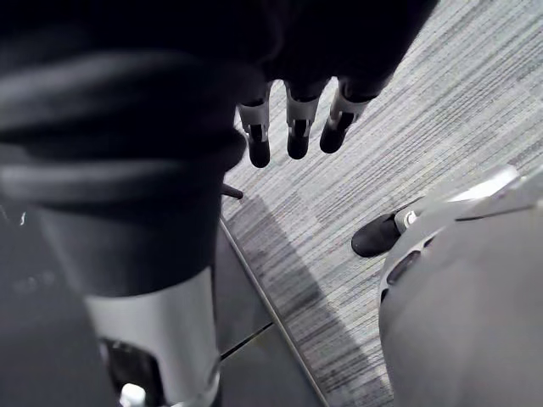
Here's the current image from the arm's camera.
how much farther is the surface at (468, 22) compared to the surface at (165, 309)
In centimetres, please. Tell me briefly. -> About 46.6 cm further away.
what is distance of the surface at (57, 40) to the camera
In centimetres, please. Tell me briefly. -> 3.7 cm.
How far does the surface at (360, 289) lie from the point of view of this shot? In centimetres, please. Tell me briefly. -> I'd say 57.6 cm.
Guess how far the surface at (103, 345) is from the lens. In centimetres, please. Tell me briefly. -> It's roughly 6.5 cm from the lens.
